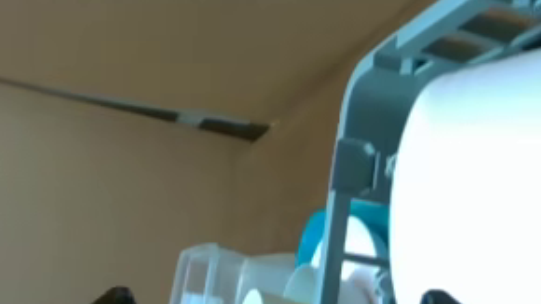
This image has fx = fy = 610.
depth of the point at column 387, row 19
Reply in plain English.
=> The point at column 387, row 19 is at a depth of 56.6 centimeters.
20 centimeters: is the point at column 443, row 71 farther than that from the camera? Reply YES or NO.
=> YES
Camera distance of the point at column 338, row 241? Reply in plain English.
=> The camera sees the point at column 338, row 241 at a depth of 32.4 centimeters.
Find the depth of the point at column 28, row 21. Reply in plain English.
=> The point at column 28, row 21 is at a depth of 71.5 centimeters.
